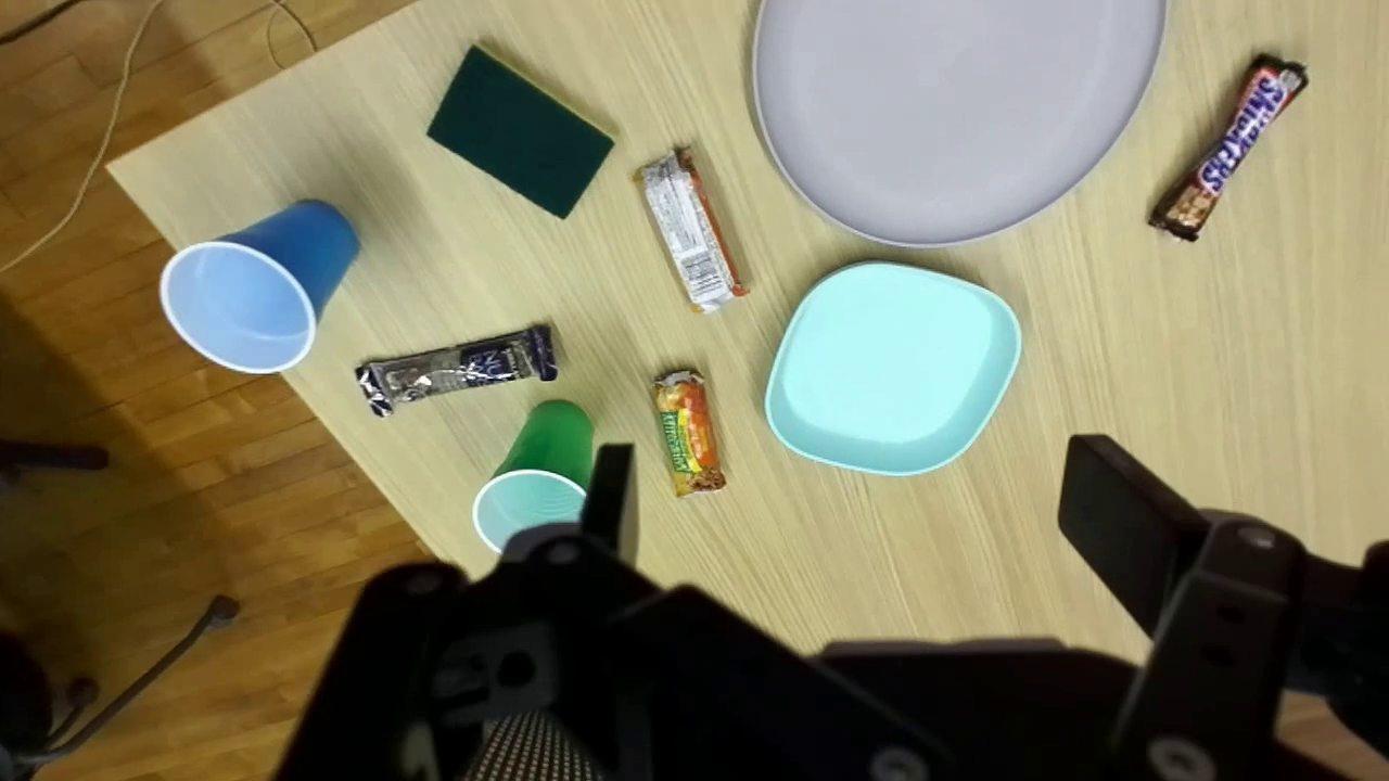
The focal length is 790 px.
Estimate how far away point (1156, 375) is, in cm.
66.4
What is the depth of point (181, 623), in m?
1.869
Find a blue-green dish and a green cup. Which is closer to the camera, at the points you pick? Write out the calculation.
Blue-green dish: pixel (893, 363), depth ≈ 65.3 cm
Green cup: pixel (543, 455), depth ≈ 58.8 cm
Comparison: 58.8 < 65.3
Closer: green cup
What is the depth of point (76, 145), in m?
1.277
